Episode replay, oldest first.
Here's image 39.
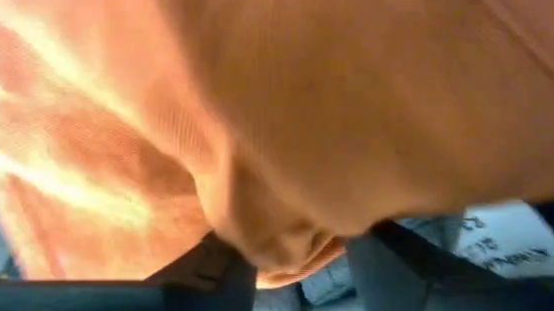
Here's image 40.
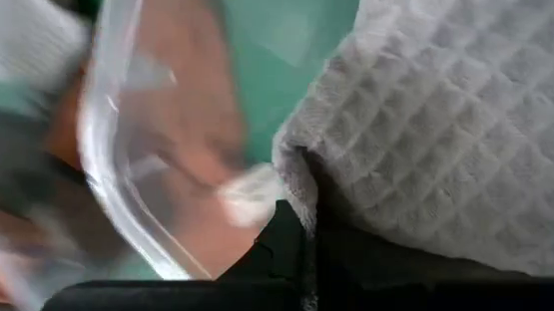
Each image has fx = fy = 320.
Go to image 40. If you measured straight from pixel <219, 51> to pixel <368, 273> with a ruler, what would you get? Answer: 22.0 cm.
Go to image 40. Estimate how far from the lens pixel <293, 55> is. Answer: 22.2 cm.
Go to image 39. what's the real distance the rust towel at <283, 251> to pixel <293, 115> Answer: 3.7 cm.
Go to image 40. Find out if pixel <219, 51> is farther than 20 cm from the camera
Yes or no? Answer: Yes.
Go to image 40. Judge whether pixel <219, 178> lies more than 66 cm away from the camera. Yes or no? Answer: No.
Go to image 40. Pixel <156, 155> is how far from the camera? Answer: 27.8 cm.
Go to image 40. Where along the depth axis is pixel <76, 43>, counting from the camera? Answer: 27.7 cm.
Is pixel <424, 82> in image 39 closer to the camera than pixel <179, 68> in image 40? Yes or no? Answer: Yes.
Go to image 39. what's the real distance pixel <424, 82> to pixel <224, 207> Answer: 6.2 cm.
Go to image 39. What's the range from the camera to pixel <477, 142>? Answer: 8.6 cm.
